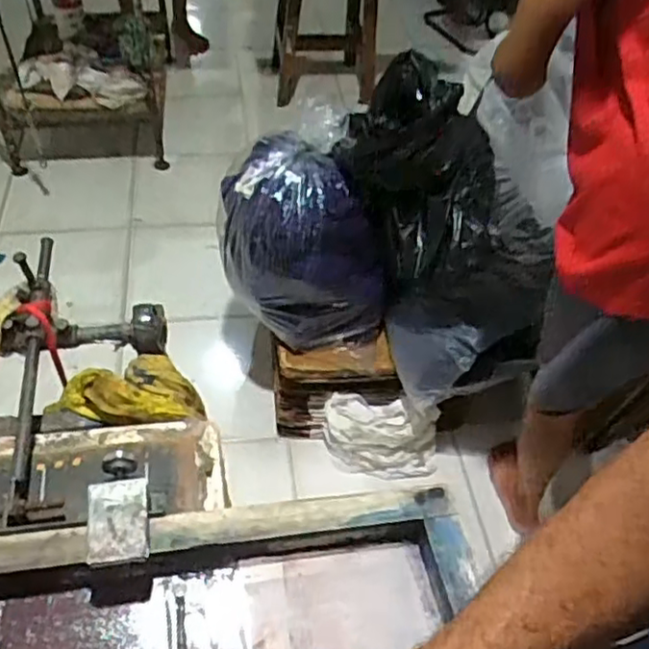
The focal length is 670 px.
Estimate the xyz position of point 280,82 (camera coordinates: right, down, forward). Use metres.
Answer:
(-0.177, -0.961, 2.668)

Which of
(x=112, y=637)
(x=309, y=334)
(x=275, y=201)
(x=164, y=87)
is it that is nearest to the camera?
(x=112, y=637)

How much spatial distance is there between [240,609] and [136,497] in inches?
5.32

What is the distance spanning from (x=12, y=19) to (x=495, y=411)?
2.163m

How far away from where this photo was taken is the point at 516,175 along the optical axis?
1322 millimetres

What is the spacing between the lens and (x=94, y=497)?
1.941 feet

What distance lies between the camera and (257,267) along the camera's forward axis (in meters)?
1.357

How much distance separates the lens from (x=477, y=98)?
2051mm

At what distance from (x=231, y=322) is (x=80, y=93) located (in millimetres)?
870

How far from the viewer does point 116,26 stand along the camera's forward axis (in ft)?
7.328

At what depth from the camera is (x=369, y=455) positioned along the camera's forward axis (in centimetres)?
153.0

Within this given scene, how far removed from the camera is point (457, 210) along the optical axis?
51.69 inches

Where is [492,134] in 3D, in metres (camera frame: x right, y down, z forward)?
(0.297, -0.336, 1.201)

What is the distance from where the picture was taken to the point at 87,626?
0.559 metres

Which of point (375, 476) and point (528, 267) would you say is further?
point (375, 476)

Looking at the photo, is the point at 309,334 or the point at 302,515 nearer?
the point at 302,515

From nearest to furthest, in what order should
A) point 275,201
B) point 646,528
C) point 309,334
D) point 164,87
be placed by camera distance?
point 646,528, point 275,201, point 309,334, point 164,87

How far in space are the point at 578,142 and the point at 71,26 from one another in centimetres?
197.7

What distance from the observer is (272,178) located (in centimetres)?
131.7

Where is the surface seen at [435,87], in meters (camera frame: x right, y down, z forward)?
(0.220, -0.474, 1.354)

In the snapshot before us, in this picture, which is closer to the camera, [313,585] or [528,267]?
[313,585]

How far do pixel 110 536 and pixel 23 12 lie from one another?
2.535m

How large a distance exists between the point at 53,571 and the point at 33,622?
0.044 metres
